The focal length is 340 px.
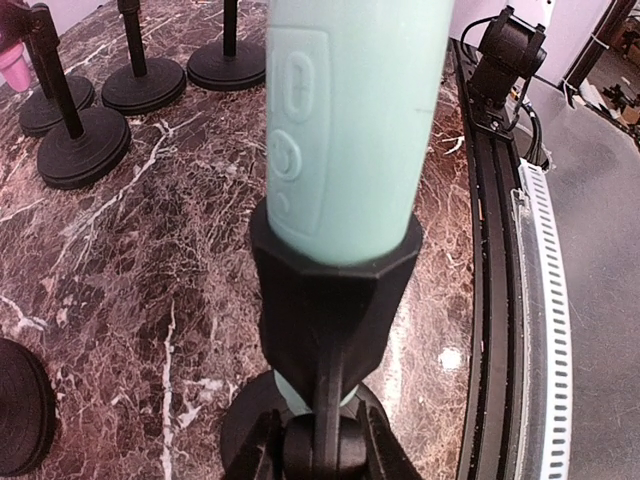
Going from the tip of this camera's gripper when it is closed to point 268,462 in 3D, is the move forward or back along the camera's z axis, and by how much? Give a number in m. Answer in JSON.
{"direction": "back", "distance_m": 0.030}

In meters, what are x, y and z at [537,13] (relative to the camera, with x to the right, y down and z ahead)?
(0.280, -0.283, 0.295)

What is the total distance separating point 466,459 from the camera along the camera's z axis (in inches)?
8.22

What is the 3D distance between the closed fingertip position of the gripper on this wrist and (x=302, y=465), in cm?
3.1

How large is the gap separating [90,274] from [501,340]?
13.98 inches

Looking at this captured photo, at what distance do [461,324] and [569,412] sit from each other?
0.150 meters

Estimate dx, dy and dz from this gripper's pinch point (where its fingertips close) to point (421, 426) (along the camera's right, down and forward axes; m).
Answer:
(0.079, 0.083, 0.128)

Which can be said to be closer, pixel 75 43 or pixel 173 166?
pixel 173 166

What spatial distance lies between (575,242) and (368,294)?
0.418 meters

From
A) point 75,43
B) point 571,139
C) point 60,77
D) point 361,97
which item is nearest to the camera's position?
point 361,97

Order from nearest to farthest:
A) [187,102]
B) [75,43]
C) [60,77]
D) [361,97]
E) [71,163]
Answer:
[361,97], [60,77], [71,163], [187,102], [75,43]

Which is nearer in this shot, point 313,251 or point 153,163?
point 313,251

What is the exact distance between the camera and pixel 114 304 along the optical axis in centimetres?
23.4

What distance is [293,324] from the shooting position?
0.224 ft

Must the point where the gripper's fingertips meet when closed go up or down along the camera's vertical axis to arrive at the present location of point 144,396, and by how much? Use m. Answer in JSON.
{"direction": "down", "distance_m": 0.055}

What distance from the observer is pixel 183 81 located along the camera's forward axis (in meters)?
0.364

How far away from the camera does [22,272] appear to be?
229mm

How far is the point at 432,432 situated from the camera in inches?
8.61

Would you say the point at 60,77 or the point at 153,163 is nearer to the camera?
the point at 60,77

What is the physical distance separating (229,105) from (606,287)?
50.4 centimetres

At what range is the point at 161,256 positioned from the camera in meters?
0.260

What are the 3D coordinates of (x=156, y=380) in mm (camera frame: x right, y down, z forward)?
(-110, 98, 213)

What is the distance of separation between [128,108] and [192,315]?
251 millimetres

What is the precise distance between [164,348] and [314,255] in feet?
0.689

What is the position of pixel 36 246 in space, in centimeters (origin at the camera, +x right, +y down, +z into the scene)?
(-25.1, 0.5, 24.4)

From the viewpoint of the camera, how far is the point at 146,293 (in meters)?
0.244

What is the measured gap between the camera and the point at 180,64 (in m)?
0.398
